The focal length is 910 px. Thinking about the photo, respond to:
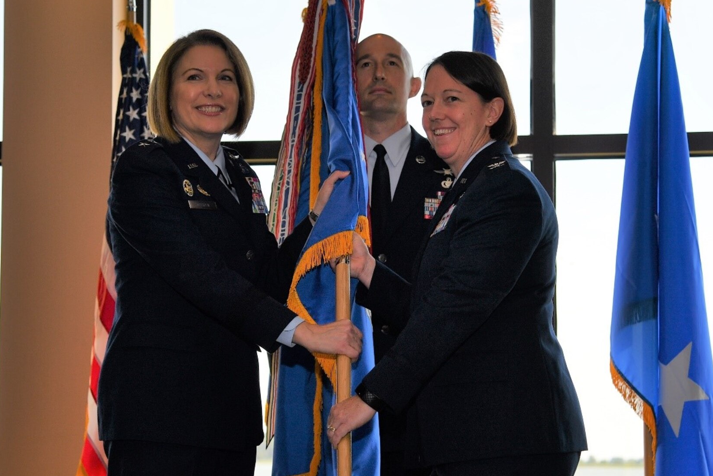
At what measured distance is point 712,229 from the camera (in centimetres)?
395

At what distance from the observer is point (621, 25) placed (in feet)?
13.2

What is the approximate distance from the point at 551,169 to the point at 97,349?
78.9 inches

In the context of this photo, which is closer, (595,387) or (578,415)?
(578,415)

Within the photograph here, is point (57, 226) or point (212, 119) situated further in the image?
point (57, 226)

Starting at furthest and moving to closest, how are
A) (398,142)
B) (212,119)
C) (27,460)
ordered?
(27,460) > (398,142) > (212,119)

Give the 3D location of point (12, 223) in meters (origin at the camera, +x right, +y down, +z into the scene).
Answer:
(-1.45, -0.06, 3.86)

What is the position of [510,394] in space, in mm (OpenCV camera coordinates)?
(332, 338, 1964)

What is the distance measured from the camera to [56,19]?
12.8ft

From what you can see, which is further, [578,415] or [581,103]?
[581,103]

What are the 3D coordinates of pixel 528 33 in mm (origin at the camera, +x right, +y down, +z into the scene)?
(766, -912, 4040)

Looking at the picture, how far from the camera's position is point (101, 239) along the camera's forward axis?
3.85 meters

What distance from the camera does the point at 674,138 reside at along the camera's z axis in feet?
10.5

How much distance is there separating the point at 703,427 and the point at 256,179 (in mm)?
1686

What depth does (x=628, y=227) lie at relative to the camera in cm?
317

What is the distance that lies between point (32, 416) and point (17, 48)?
1556 millimetres

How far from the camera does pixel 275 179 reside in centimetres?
275

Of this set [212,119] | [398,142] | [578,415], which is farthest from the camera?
[398,142]

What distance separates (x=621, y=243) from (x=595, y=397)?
41.0 inches

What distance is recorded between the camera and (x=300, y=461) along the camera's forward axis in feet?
8.47

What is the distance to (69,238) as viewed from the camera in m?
3.85

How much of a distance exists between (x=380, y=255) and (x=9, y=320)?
1.89 m

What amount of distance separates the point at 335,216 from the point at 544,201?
1.95 ft
